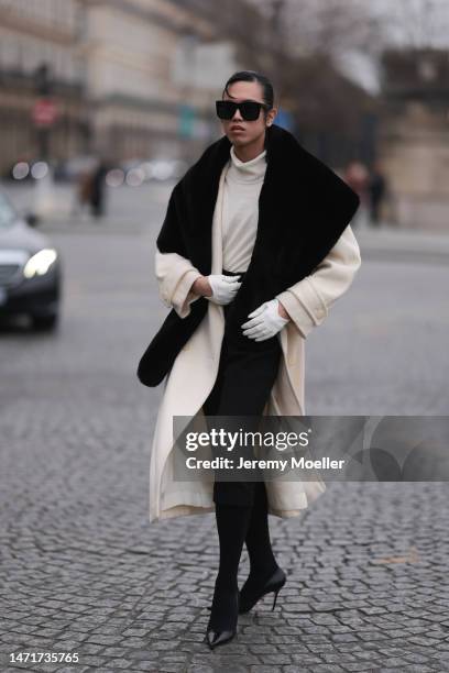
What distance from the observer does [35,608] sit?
436 cm

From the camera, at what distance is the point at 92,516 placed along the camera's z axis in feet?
18.6

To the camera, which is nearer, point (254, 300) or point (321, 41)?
point (254, 300)

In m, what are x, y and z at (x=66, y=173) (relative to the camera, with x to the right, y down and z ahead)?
(-7.96, -8.23, 63.78)

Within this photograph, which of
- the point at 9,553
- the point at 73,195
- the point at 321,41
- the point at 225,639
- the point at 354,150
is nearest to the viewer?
the point at 225,639

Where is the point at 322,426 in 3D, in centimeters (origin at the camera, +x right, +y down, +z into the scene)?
(46, 42, 594)

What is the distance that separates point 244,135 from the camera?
393 cm

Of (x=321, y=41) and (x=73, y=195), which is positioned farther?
(x=321, y=41)

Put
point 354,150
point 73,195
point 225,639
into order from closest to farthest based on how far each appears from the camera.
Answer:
point 225,639
point 354,150
point 73,195

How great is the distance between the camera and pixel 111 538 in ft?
17.5

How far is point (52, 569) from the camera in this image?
4852 mm

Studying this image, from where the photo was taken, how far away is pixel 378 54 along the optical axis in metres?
33.2

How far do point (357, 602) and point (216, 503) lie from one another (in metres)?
0.81

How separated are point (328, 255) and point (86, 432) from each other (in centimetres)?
377

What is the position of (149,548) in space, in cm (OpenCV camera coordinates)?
(-31, 87, 517)

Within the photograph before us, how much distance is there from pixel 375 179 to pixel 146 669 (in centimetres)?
2893

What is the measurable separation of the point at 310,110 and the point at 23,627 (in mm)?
68446

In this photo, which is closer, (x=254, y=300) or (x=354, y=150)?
(x=254, y=300)

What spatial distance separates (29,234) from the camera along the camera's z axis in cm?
1252

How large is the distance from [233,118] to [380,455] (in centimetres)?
305

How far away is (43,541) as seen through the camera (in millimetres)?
5254

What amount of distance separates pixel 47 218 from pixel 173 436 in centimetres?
3220

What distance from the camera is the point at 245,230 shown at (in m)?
4.02
